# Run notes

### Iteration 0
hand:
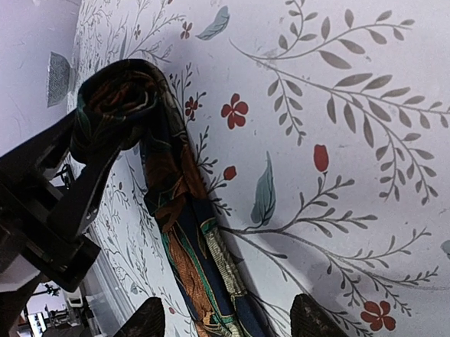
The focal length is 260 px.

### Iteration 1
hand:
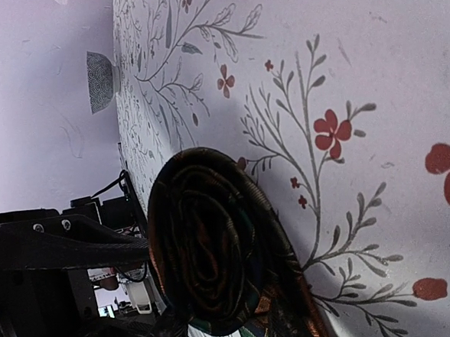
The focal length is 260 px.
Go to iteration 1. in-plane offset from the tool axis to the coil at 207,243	left 0.008 meters, up 0.019 meters
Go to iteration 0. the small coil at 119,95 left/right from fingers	left 0.063 meters
